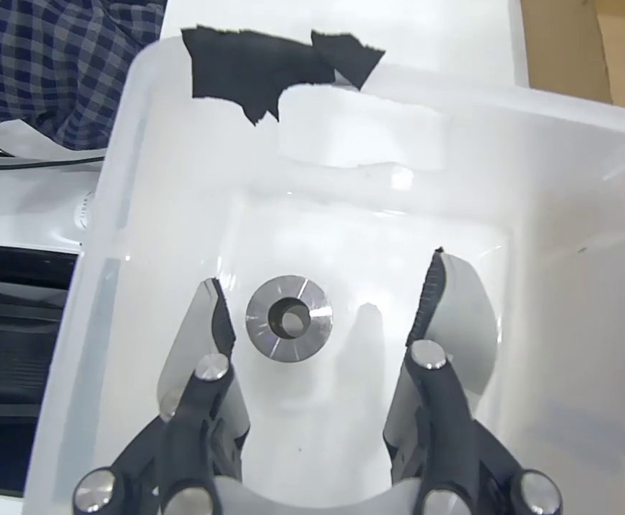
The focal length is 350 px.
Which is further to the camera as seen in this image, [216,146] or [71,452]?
[216,146]

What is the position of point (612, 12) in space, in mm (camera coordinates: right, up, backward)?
(213, 177, -223)

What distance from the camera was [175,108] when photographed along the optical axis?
138 millimetres

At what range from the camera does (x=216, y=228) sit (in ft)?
0.684

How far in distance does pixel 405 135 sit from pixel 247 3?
0.182 meters

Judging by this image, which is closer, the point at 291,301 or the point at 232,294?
the point at 291,301

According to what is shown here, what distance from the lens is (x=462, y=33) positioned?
0.230 meters

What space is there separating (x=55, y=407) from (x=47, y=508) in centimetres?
2.9

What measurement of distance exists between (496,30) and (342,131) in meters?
0.174

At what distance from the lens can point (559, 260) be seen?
6.12 inches

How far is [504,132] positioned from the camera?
0.125 meters

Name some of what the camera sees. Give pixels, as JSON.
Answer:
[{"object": "ring", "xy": [260, 328]}]

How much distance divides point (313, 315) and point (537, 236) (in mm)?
131

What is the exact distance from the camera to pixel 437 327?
0.095m

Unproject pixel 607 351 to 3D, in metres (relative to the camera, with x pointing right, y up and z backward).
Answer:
(0.110, -0.035, -0.116)

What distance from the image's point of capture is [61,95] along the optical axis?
380mm

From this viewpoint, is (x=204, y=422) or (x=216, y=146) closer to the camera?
(x=204, y=422)

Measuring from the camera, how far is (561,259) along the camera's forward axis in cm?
15.5
